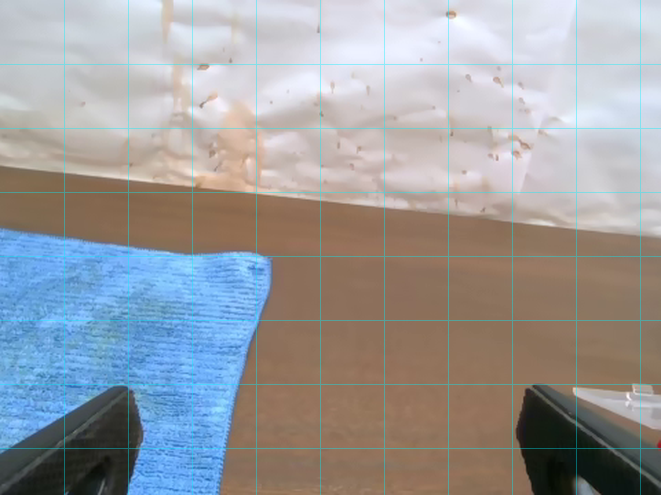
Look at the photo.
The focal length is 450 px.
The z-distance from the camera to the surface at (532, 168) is 602 millimeters.
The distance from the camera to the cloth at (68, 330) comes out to 337 millimeters.
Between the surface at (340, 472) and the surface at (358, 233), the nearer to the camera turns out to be the surface at (340, 472).
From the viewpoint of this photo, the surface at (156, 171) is 601 millimeters away.
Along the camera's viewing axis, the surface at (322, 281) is 447 millimeters out.
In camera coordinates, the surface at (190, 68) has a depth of 543 millimeters.
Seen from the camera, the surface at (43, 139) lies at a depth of 581 millimeters.
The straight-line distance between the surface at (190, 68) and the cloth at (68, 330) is 354 millimeters.
